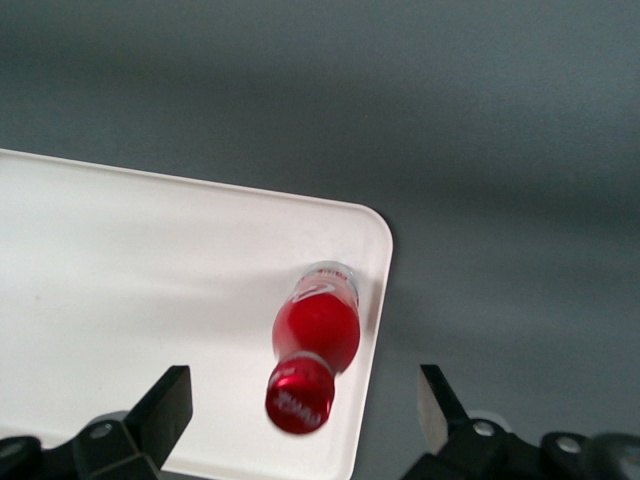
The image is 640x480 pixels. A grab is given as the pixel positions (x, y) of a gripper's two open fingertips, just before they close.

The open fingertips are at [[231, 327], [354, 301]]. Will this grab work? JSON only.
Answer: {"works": false, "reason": "misses"}

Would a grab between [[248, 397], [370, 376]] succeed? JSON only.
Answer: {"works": true}

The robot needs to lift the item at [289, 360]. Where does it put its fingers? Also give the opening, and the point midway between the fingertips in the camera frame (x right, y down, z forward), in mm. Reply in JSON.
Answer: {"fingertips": [[252, 358], [357, 382]], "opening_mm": 50, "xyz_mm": [-9, 61, 180]}

